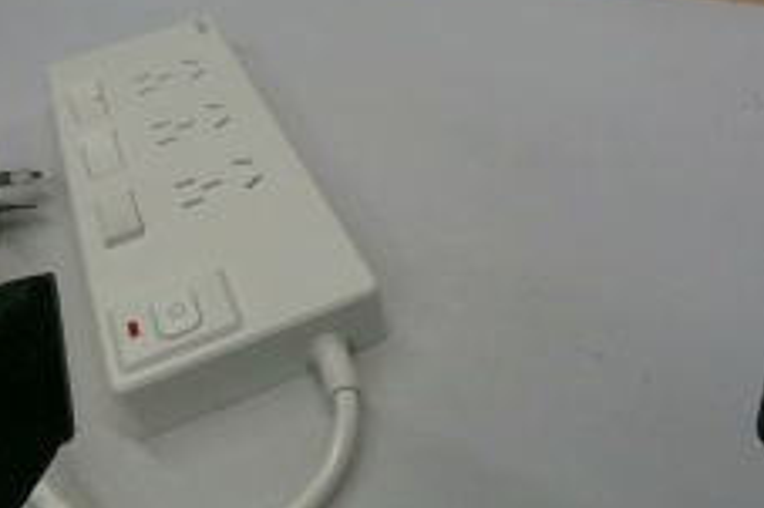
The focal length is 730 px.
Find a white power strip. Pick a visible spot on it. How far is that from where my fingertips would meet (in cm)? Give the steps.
Where the fingertips would meet: at (403, 291), depth ≈ 11.2 cm
White power strip: at (223, 270), depth ≈ 23.7 cm
Ahead = object depth − fingertip depth = 23.7 − 11.2 = 12.5 cm
Right of the fingertips ≈ -4.8 cm
Down from the fingertips ≈ 0.1 cm
Distance = √(ahead² + right² + down²) = √(12.5² + (-4.8)² + 0.1²) = 13.4 cm
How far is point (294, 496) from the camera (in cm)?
20.4
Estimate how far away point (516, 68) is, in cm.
34.3
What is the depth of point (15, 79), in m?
0.401
